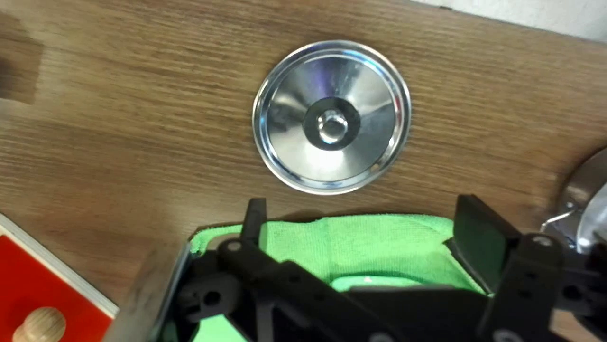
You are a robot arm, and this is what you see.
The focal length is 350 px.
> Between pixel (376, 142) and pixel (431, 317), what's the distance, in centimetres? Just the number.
15.2
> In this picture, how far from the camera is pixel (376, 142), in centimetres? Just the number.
22.4
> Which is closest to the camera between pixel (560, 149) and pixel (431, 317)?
pixel (431, 317)
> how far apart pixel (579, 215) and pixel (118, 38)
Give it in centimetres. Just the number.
30.7
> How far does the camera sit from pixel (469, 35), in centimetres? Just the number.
20.1
